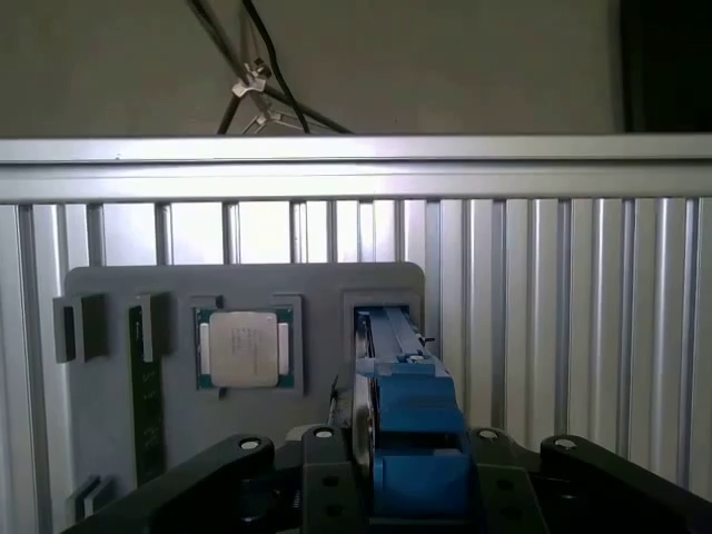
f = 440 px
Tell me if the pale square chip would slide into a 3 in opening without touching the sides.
Yep
